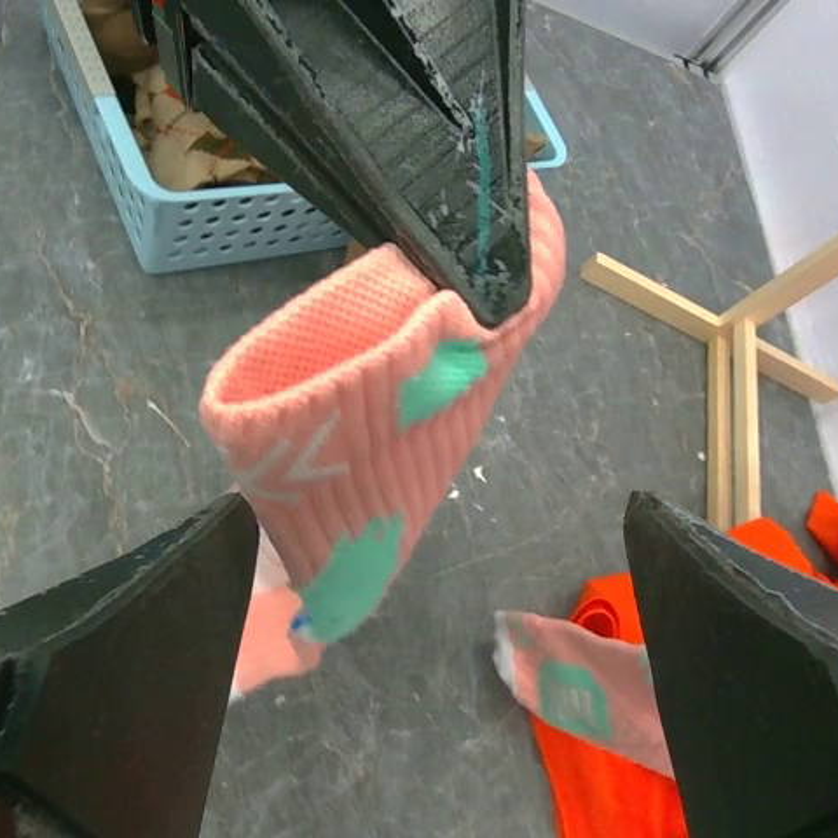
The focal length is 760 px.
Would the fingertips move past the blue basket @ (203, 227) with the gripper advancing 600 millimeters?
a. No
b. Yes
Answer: b.
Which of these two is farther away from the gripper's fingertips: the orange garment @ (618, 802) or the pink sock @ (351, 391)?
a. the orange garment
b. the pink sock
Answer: a.
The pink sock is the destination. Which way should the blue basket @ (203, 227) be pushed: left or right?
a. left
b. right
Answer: b.
